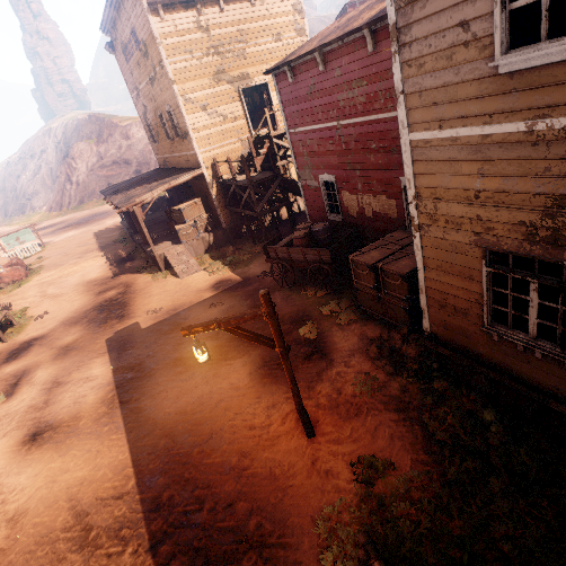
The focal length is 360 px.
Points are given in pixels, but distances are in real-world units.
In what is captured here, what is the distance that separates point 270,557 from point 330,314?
6577 mm

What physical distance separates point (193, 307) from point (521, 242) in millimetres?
11487

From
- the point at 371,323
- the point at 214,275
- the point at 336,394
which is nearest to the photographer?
the point at 336,394

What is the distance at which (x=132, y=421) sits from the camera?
30.2 ft

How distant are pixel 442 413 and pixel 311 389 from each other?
284 cm

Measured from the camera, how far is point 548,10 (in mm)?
3601

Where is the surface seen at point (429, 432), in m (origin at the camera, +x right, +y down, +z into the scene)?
(2.71, 2.76, 6.69)

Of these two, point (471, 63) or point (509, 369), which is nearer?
point (471, 63)

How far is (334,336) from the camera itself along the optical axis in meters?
10.0

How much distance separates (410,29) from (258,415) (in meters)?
7.63

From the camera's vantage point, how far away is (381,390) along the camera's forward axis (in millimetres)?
7854

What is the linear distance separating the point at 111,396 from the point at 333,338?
21.4 ft

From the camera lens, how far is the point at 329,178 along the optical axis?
1280cm

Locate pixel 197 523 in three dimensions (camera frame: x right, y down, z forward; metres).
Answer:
(-1.48, 4.20, 6.39)

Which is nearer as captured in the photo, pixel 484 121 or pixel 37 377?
pixel 484 121

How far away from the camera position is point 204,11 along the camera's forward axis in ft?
53.7

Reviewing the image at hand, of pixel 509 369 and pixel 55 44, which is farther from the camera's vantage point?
pixel 55 44

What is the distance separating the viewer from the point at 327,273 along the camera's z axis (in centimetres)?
1170

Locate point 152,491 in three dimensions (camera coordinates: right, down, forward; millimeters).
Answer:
(-2565, 4104, 7227)

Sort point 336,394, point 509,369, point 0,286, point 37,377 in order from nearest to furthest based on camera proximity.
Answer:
point 509,369
point 336,394
point 37,377
point 0,286

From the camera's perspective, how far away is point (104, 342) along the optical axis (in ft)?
44.2

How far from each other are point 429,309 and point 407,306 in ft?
5.93

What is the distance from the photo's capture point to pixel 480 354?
6416mm
